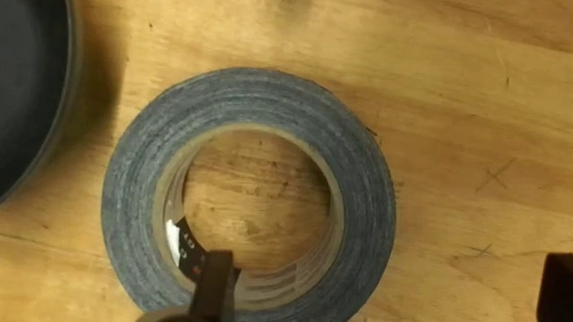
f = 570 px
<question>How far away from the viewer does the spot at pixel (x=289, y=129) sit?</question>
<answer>~9.5in.</answer>
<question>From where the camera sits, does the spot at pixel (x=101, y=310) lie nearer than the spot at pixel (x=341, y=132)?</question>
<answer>No.</answer>
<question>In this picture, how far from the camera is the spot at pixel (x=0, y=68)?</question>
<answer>~11.3in.</answer>
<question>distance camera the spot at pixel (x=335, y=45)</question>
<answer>~11.2in.</answer>
